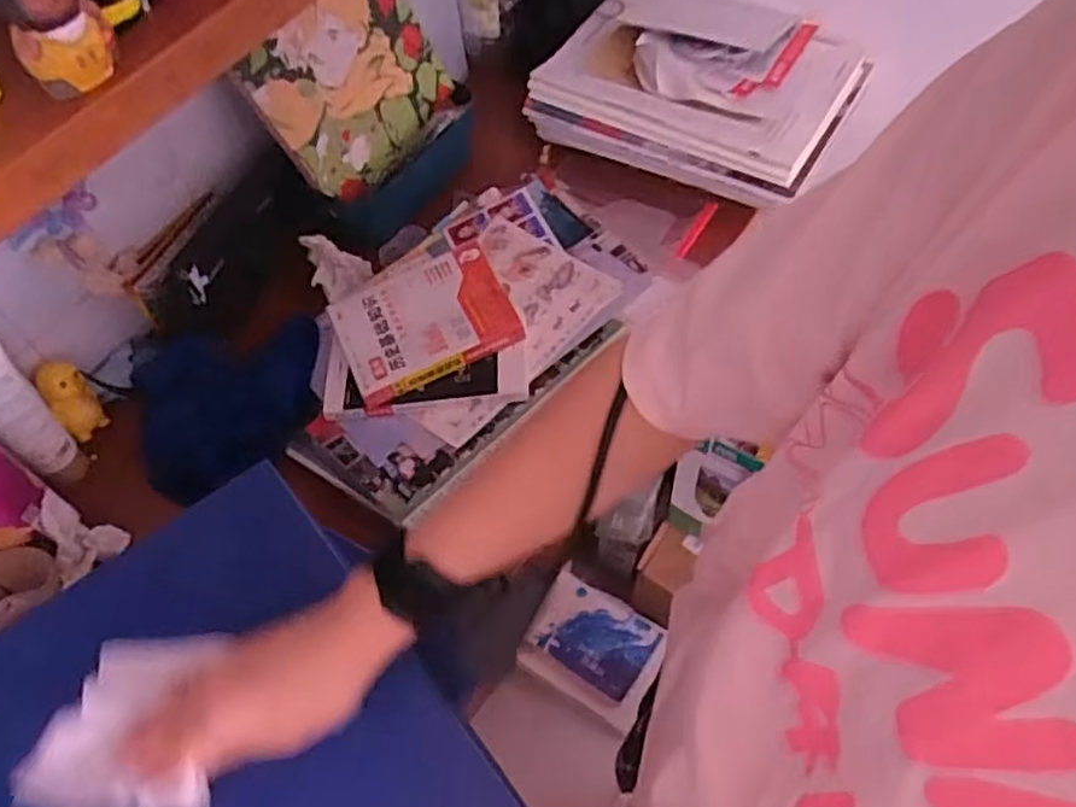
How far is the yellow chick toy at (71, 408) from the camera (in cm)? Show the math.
Edge pixels: (42, 363), (100, 432)
True span ≈ 7.8 cm
Span in the image = √((100 - 42)² + (432 - 363)²) = 90 px
Focal length ≈ 750 px
Distance from the camera = focal length × true span / span in the image = 750 × 7.8 / 90 = 65.0 cm
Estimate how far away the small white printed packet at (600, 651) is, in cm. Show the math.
Edge pixels: (535, 617), (650, 682)
True span ≈ 23.1 cm
Span in the image = √((650 - 535)² + (682 - 617)²) = 132 px
Distance from the camera = focal length × true span / span in the image = 750 × 23.1 / 132 = 131.2 cm
